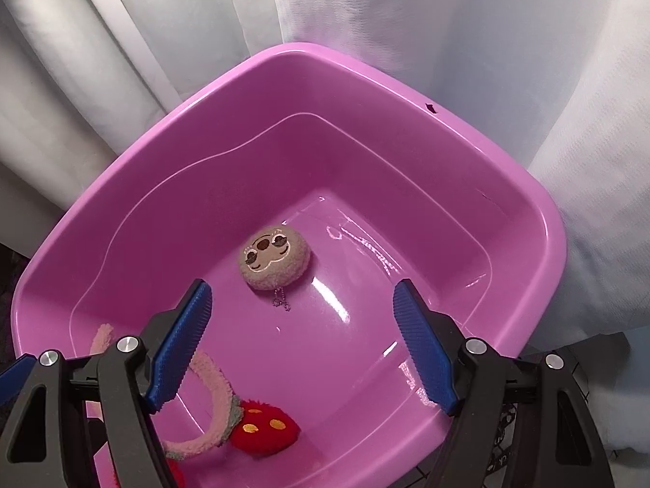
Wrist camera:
How wide does the hand have to open to take the beige puff in cm?
Answer:
7.1 cm
If you stretched a string from the beige puff at (275, 256) straight to the pink plastic tub at (302, 136), how long would it be in cm?
Answer:
11.7 cm
For this image, determine the depth of the beige puff. [cm]
Answer:
28.6 cm
Guess how far the pink plastic tub is from the lens. [cm]
Answer:
27.3 cm
